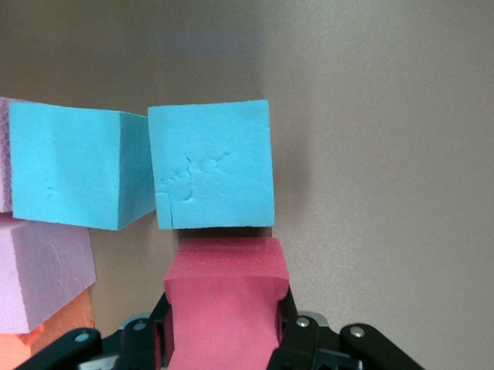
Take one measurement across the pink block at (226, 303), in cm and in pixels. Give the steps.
Physical size ≈ 4.8 cm
Edge pixels: (170, 303), (277, 303)
Size in pixels = 277 − 170 = 107 px
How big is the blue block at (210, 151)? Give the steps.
Physical size ≈ 5.9 cm
Edge pixels: (208, 104), (215, 226)
Size in pixels = √((215 − 208)² + (226 − 104)²) = 122 px
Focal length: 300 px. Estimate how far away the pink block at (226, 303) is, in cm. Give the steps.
Depth = focal length × physical size ÷ size in pixels = 300 × 4.8 ÷ 107 = 13.5 cm
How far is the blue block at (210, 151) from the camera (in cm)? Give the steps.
Depth = focal length × physical size ÷ size in pixels = 300 × 5.9 ÷ 122 = 14.5 cm
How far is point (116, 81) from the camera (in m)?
0.202
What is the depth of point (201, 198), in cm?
14.7
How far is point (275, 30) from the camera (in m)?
0.189
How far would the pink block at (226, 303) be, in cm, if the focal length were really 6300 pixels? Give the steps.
Depth = focal length × physical size ÷ size in pixels = 6300 × 4.8 ÷ 107 = 282.6 cm
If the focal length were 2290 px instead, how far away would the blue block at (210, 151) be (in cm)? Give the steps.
Depth = focal length × physical size ÷ size in pixels = 2290 × 5.9 ÷ 122 = 110.7 cm
